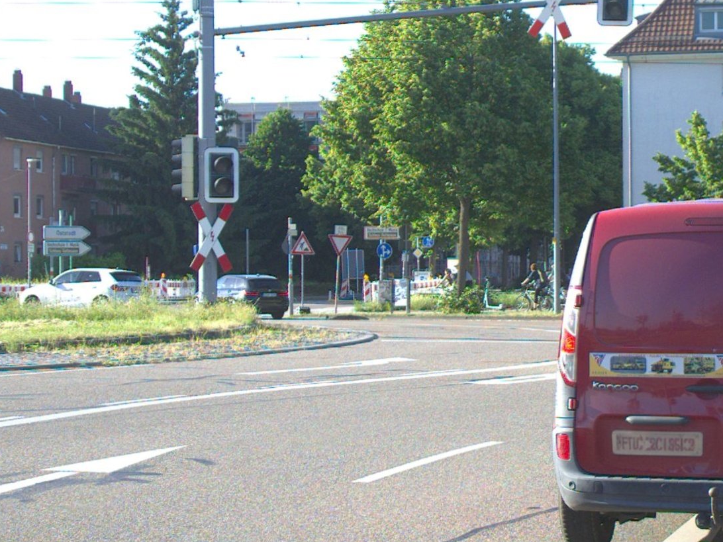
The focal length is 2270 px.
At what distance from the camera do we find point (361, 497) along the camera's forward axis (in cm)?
1370

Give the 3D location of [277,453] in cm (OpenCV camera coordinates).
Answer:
(-60, 130, 1628)

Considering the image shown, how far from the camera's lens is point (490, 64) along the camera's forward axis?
74.0m

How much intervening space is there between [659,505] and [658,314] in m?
0.87

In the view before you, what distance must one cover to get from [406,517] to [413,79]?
58.7m

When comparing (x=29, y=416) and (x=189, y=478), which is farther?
(x=29, y=416)

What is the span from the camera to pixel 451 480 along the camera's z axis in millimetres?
14744

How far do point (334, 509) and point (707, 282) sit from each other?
140 inches

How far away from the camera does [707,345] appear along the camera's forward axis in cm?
1032

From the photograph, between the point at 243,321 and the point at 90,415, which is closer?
the point at 90,415

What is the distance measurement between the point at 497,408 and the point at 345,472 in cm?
556

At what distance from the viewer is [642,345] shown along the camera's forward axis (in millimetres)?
10444

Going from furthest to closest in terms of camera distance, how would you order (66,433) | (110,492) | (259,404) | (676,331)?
(259,404), (66,433), (110,492), (676,331)

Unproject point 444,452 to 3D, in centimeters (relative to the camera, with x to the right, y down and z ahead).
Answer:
(60, 131, 1646)

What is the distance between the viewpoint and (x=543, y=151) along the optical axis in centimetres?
7161

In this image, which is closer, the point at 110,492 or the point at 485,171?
the point at 110,492

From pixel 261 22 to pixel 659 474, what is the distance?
31256mm

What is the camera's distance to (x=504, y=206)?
75.8 m

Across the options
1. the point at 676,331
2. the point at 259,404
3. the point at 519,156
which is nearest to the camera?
the point at 676,331

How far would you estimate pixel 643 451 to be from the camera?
34.2 feet

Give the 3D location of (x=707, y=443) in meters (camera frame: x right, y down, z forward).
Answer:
(1.58, 0.78, 10.34)

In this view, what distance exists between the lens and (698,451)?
10.4 m

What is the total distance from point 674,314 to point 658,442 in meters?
0.59
